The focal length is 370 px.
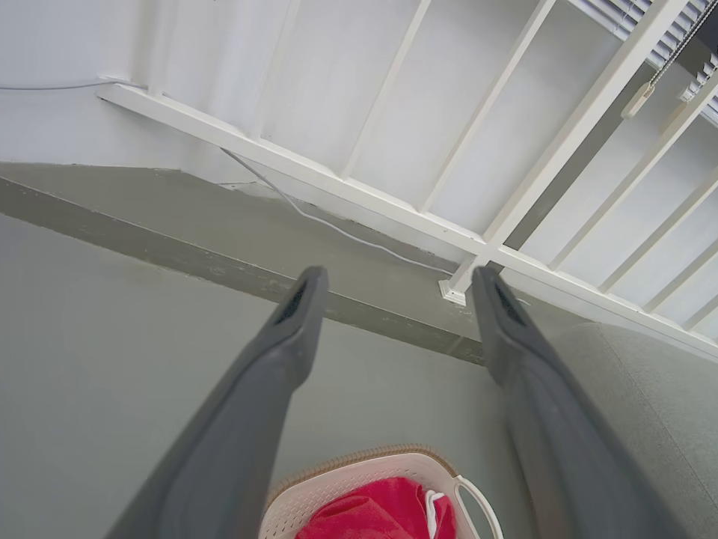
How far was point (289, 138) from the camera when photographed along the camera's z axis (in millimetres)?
970

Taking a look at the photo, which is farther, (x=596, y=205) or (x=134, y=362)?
(x=596, y=205)

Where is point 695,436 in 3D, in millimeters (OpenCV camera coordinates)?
(460, 230, 462)

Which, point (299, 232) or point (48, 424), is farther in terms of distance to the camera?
point (299, 232)

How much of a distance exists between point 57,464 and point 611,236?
4.018ft

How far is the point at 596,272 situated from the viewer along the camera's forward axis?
1.034 metres

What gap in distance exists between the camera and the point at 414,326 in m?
0.844

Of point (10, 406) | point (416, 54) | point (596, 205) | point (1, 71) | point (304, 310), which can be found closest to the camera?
point (304, 310)

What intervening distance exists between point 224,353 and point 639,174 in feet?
3.076

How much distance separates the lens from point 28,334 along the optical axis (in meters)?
0.553

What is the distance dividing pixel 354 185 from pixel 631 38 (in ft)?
1.970

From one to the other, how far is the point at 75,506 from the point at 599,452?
57.6 centimetres

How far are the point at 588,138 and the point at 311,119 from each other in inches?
28.23

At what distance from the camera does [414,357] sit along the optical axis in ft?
2.782

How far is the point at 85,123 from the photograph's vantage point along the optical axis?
70.4 centimetres

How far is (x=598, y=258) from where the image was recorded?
1005 millimetres

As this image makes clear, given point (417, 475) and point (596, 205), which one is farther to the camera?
point (596, 205)

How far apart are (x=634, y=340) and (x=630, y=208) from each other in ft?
1.599

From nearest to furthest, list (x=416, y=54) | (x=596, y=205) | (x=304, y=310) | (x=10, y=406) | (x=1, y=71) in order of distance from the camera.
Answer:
(x=304, y=310)
(x=10, y=406)
(x=1, y=71)
(x=416, y=54)
(x=596, y=205)

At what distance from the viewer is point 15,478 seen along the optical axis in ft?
1.402

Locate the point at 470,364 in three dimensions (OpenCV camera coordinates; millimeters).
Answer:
(280, 237, 909)

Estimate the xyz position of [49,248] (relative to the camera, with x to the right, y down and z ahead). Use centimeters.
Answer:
(-54.9, -3.7, 67.3)

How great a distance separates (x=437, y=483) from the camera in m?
0.503
